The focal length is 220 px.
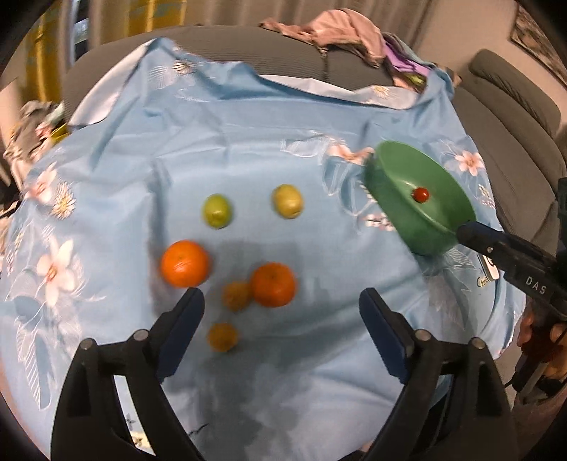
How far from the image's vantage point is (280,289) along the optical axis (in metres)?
0.183

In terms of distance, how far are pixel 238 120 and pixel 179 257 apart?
0.327 meters

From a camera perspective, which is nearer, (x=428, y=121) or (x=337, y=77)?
(x=337, y=77)

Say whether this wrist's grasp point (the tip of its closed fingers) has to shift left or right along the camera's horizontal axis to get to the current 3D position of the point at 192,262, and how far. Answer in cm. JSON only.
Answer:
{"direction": "left", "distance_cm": 8.0}

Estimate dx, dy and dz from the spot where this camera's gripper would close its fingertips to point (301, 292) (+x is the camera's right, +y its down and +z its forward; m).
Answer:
(0.018, 0.027, 0.086)

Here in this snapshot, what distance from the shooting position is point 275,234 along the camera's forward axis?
254 millimetres

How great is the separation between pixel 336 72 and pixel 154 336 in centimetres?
72.1

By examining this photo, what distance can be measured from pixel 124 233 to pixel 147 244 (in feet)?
0.197

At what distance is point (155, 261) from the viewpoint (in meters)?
0.176

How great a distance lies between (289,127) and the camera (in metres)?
0.405

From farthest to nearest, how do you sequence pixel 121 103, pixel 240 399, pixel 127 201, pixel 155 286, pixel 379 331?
pixel 121 103
pixel 127 201
pixel 155 286
pixel 240 399
pixel 379 331

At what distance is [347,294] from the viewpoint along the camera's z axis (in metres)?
0.219

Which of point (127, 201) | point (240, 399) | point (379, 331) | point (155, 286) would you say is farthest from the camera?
point (127, 201)

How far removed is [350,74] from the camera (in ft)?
1.706

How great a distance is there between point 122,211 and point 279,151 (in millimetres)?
237

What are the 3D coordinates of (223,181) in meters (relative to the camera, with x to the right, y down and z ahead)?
(-0.084, -0.070, 0.287)

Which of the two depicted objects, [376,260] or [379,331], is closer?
[379,331]

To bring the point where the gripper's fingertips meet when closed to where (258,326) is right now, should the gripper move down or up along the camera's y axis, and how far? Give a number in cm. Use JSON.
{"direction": "down", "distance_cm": 5.2}

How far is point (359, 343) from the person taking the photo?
0.590 ft

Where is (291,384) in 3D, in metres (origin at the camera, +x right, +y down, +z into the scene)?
(0.006, 0.129, 0.152)

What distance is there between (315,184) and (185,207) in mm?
187

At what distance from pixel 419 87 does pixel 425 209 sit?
1.888 ft

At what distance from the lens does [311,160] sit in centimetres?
33.7

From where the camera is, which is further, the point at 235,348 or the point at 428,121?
the point at 428,121

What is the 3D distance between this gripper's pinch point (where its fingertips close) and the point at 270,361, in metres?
0.086

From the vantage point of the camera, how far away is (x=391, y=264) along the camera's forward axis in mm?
231

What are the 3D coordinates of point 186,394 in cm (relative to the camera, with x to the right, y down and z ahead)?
(-7.9, 13.2, 12.6)
